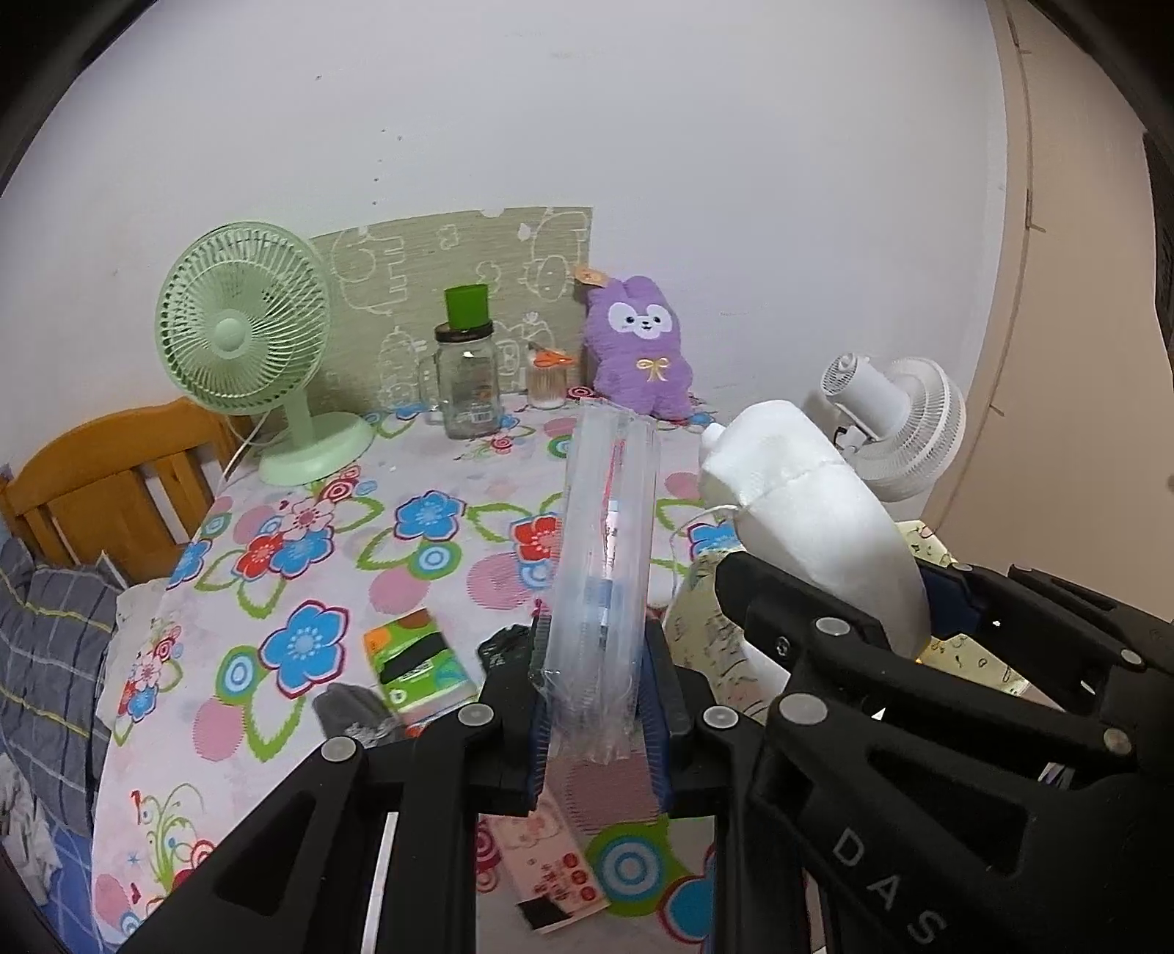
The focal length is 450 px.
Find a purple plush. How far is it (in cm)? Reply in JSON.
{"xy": [642, 352], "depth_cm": 56.0}
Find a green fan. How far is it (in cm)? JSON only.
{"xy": [249, 344], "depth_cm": 32.5}
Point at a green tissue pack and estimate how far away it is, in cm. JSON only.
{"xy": [414, 664], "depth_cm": 26.7}
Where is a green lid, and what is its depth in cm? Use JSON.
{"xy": [466, 307], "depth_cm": 46.3}
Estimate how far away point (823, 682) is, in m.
0.064
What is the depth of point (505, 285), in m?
0.578
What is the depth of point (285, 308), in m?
0.332
